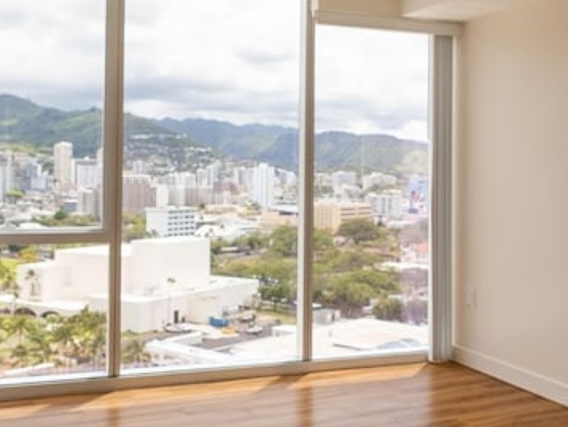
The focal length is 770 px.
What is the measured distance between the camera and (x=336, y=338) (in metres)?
5.29

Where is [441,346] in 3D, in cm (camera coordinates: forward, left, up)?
(542, -113, -95)

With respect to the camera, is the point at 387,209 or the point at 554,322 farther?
the point at 387,209

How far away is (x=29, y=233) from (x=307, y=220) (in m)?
1.76

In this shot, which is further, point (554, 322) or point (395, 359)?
point (395, 359)

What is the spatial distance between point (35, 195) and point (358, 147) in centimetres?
216

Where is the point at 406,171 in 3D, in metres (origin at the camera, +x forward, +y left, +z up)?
(5.50, -0.88, 0.30)

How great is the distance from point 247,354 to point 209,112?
1.60m

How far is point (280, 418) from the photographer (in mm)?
4043

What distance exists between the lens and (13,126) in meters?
4.54

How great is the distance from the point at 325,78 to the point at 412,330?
73.9 inches

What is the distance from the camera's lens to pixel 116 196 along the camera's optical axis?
185 inches

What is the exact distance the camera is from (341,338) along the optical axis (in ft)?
17.4

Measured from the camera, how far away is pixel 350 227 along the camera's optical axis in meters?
5.35

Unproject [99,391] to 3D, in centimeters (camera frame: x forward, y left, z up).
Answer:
(460, 111, -107)

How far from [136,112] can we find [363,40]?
5.44 ft

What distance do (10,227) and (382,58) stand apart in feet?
8.89

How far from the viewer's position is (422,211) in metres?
5.51

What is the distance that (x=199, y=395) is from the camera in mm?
4541

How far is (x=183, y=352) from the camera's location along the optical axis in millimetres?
4898
